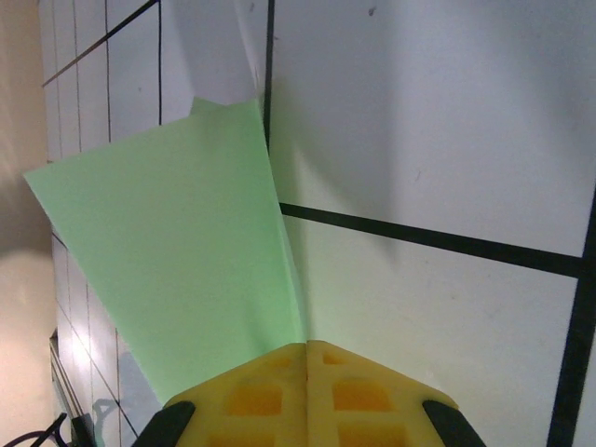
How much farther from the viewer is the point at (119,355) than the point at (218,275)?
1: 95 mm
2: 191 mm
2
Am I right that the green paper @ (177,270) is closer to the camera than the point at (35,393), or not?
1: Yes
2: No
1
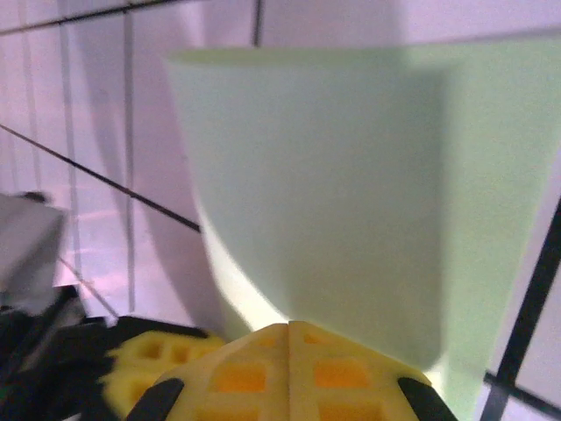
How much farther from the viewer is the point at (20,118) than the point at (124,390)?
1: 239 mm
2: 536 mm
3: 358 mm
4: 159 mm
1
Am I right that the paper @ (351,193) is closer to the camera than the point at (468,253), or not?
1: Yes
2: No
2
